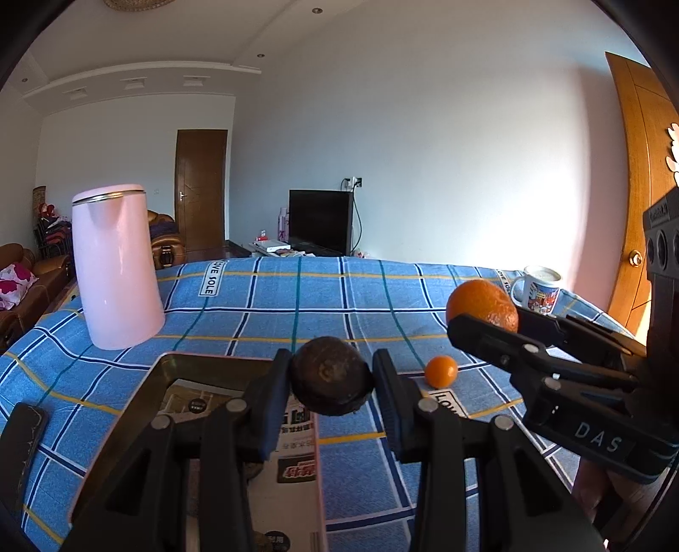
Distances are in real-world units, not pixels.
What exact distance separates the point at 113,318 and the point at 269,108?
327.4 cm

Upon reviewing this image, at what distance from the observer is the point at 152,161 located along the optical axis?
292.4 centimetres

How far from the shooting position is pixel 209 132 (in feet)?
11.10

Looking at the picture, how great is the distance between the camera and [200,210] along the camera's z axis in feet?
12.43

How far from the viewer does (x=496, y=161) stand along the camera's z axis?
98.9 centimetres

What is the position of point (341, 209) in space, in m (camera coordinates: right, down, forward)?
(0.062, -0.541, 1.683)

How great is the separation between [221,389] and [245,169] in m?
3.78

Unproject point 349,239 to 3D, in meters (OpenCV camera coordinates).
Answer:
(0.113, -0.341, 1.714)

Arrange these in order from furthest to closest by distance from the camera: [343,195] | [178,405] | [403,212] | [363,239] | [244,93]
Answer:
[244,93] → [363,239] → [343,195] → [403,212] → [178,405]

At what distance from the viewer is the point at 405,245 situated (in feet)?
5.13

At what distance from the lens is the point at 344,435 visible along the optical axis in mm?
197

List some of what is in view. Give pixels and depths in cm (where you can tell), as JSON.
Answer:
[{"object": "tall pink kettle", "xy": [115, 268], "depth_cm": 24.3}, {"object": "pink-rimmed tray", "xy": [140, 395], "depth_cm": 15.8}, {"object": "dark brown round fruit", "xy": [331, 376], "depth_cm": 10.4}, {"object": "small orange fruit", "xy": [441, 372], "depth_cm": 24.8}, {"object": "table", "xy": [323, 306], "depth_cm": 41.7}, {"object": "dark phone", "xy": [21, 450]}]

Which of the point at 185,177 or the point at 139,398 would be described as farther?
the point at 185,177

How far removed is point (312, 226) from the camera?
1.98m

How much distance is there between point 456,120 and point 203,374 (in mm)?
1549

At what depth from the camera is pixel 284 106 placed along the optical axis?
89.82 inches

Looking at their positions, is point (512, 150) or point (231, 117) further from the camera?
point (231, 117)

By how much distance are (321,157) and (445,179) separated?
117.6 cm
